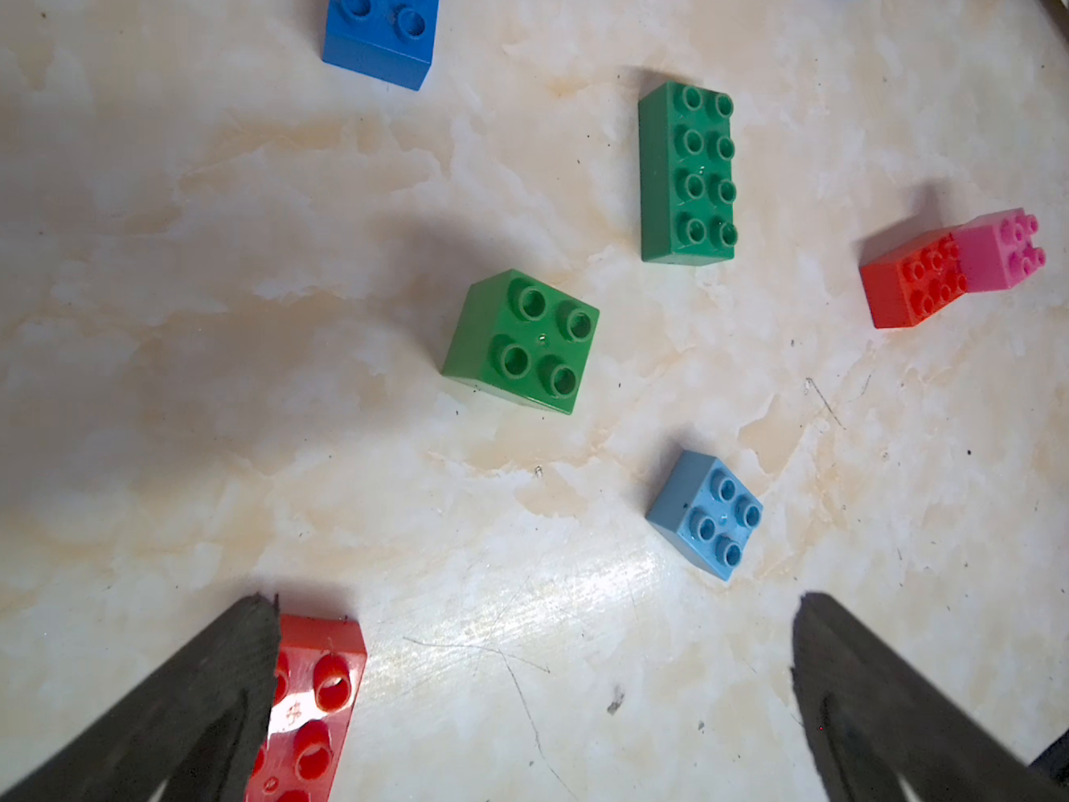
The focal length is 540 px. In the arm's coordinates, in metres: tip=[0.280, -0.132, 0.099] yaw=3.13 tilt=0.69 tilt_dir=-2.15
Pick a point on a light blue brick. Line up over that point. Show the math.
Light blue brick: at (707, 513)
Where the gripper would land: (416, 521)
Offset right in the picture ≈ 0.104 m
Offset up in the picture ≈ -0.003 m
Picture right, in the arm's axes = (cos(yaw), sin(yaw)) = (cos(3.13), sin(3.13)) = (-1.000, 0.012)
Picture up, in the arm's axes = (-sin(yaw), cos(yaw)) = (-0.012, -1.000)
Move = offset right * picture right + offset up * picture up = 0.104 * (-1.000, 0.012) + (-0.003) * (-0.012, -1.000) = (-0.104, 0.004) m
Goal = tip + move = (0.280, -0.132) + (-0.104, 0.004) = (0.176, -0.128) m
Distance to move = sqrt((-0.104)^2 + 0.004^2) = 0.104 m
Lined up before moving (within 0.02 m)? 0.104 >= 0.02, so no
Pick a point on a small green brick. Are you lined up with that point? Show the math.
Small green brick: at (525, 332)
Where the gripper would land: (416, 521)
Offset right in the picture ≈ 0.021 m
Offset up in the picture ≈ 0.055 m
Picture right, in the arm's axes = (cos(yaw), sin(yaw)) = (cos(3.13), sin(3.13)) = (-1.000, 0.012)
Picture up, in the arm's axes = (-sin(yaw), cos(yaw)) = (-0.012, -1.000)
Move = offset right * picture right + offset up * picture up = 0.021 * (-1.000, 0.012) + 0.055 * (-0.012, -1.000) = (-0.022, -0.055) m
Goal = tip + move = (0.280, -0.132) + (-0.022, -0.055) = (0.258, -0.187) m
Distance to move = sqrt((-0.022)^2 + (-0.055)^2) = 0.059 m
Lined up (within 0.02 m)? 0.059 >= 0.02, so no
